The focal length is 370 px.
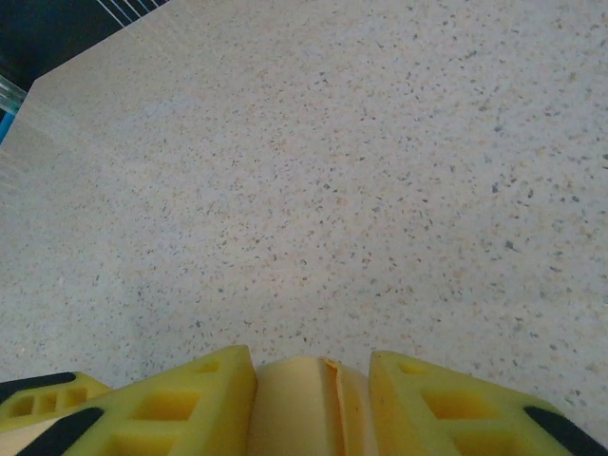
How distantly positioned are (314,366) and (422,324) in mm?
105

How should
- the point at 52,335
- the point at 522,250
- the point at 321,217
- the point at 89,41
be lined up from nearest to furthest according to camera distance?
the point at 522,250
the point at 321,217
the point at 52,335
the point at 89,41

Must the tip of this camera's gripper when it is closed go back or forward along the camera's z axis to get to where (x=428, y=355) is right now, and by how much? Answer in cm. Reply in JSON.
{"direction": "forward", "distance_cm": 7.8}

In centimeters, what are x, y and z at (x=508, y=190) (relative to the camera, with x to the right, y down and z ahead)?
(10.2, -2.1, 18.5)

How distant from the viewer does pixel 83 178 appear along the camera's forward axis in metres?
0.416

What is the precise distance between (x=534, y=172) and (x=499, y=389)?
0.148 meters

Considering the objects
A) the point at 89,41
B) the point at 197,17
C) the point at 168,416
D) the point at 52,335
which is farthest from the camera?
the point at 89,41

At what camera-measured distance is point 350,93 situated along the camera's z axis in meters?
0.266

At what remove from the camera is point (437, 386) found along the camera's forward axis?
0.234ft

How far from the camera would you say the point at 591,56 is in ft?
0.629

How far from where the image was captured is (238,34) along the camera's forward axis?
1.239ft

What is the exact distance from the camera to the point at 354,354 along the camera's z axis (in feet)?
0.617

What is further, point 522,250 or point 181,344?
point 181,344

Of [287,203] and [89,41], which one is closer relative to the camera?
[287,203]

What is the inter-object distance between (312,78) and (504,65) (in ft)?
0.452

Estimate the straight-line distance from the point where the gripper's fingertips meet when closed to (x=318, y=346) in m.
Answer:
0.110

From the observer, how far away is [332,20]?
12.26 inches

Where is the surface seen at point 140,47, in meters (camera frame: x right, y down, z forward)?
(-0.221, -0.245, 0.492)

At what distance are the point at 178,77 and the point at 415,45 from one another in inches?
10.44

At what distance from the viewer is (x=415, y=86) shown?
0.787 ft

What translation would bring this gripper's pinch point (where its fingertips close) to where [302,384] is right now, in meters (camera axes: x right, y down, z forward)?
(-0.002, 0.001, -0.006)

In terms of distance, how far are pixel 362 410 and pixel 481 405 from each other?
30 millimetres

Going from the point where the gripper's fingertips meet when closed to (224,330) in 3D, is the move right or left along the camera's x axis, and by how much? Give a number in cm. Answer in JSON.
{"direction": "left", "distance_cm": 5.2}

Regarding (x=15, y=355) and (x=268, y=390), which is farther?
(x=15, y=355)

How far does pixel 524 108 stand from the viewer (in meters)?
0.198

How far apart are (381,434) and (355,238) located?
5.53 inches

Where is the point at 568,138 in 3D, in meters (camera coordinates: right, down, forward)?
(0.129, -0.046, 0.181)
